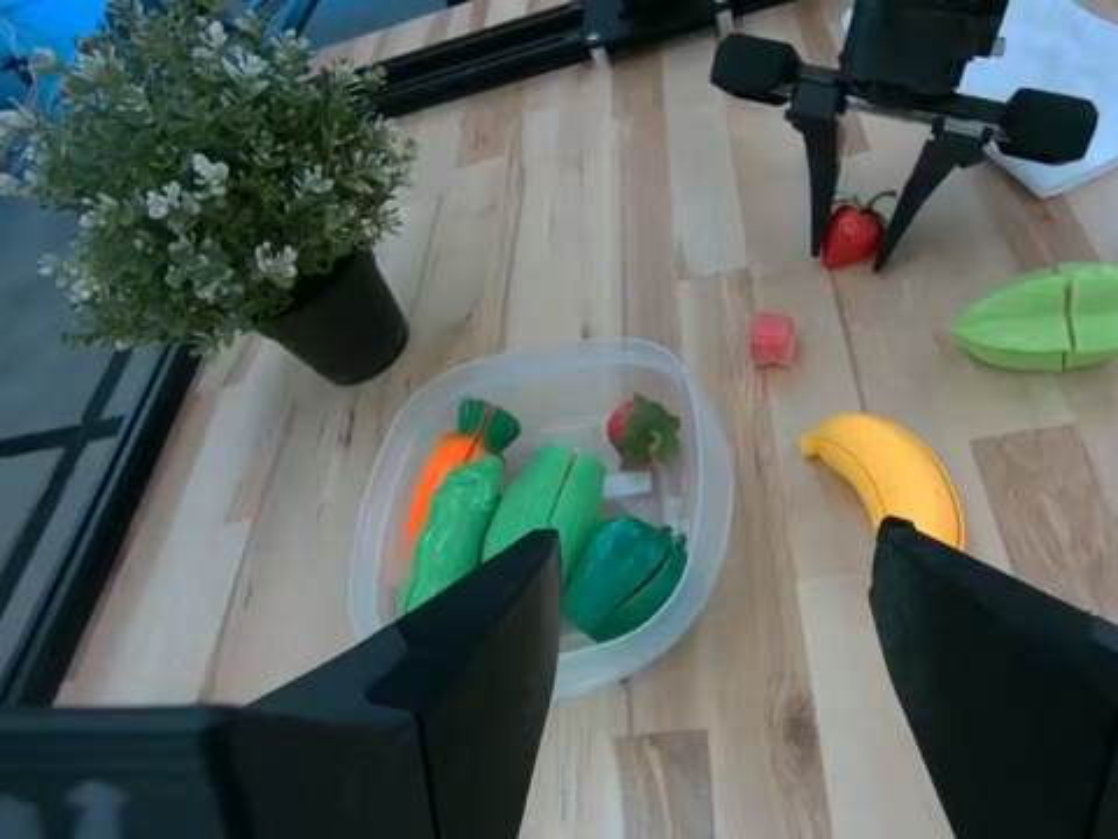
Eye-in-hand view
(1) If this photo were flipped top-to-bottom, would the carrot @ 443,462 be to the left or right of the small strawberry @ 639,425?
Solution: left
(2) If an outpainting tool extended the scene outward past the small strawberry @ 639,425, away from the carrot @ 443,462, which border would grow, left or right?
Solution: right
